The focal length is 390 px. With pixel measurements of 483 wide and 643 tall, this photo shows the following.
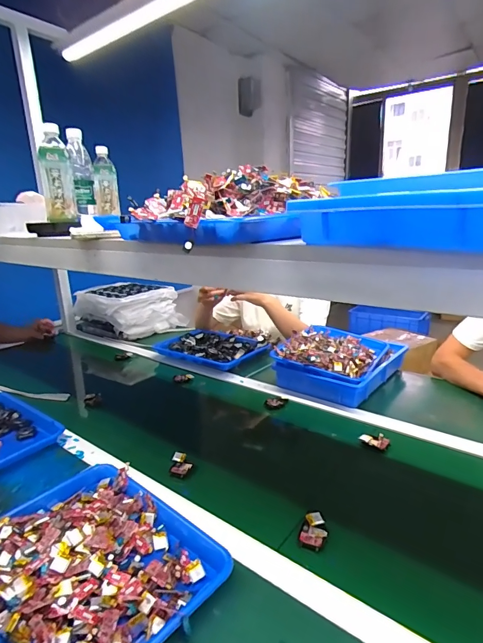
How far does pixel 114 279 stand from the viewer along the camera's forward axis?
1676mm

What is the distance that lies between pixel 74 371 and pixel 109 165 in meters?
0.848

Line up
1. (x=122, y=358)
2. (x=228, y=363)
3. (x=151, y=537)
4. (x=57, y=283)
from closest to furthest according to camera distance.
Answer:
(x=151, y=537), (x=228, y=363), (x=122, y=358), (x=57, y=283)

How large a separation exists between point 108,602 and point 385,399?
73.6 centimetres

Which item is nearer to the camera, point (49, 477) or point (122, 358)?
point (49, 477)

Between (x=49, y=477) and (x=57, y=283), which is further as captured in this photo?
(x=57, y=283)

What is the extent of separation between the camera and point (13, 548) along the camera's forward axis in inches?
19.92

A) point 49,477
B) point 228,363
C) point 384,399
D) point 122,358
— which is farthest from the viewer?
point 122,358

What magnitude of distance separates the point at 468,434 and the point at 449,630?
0.490m

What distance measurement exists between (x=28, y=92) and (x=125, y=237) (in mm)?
1034

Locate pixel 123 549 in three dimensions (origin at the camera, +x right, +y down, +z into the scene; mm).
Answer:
(-159, 309, 529)

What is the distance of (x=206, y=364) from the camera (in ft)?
3.632

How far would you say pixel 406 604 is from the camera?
0.482 metres

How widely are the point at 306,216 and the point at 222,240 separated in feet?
0.290

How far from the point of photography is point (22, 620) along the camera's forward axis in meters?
0.425

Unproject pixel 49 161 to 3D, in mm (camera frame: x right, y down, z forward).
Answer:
(-359, -299, 731)

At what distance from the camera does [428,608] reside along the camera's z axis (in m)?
0.474

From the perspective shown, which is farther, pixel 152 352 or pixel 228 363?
pixel 152 352

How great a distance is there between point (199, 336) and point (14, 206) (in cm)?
64.2

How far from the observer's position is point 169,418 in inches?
73.75

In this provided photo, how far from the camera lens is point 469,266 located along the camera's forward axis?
31.0cm

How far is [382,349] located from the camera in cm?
110.8

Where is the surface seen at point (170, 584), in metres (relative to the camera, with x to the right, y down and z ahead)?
(-0.086, 0.320, 0.475)
